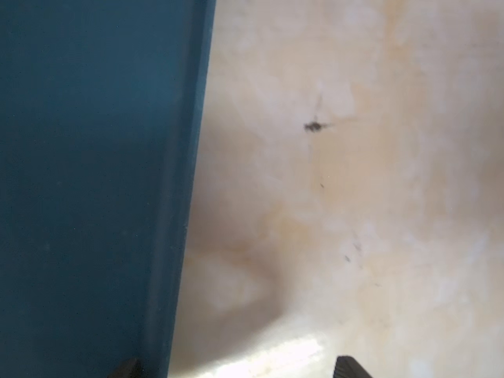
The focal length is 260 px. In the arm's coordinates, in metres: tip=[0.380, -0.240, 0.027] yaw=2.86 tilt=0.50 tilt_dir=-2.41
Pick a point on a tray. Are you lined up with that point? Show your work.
Tray: pixel (18, 204)
Going straight down, the gripper lands at: (222, 351)
Gap right in the picture ≈ -0.067 m
Gap up in the picture ≈ 0.057 m
Picture right, in the arm's axes = (cos(yaw), sin(yaw)) = (cos(2.86), sin(2.86)) = (-0.961, 0.278)
Picture up, in the arm's axes = (-sin(yaw), cos(yaw)) = (-0.278, -0.961)
Move = gap right × picture right + gap up × picture up = -0.067 × (-0.961, 0.278) + 0.057 × (-0.278, -0.961) = (0.049, -0.073) m
New position = tip + move = (0.380, -0.240) + (0.049, -0.073) = (0.429, -0.313) m
Distance to move = √(0.049² + (-0.073)²) = 0.088 m
Lined up (within 0.02 m)? 0.088 ≥ 0.02, so no
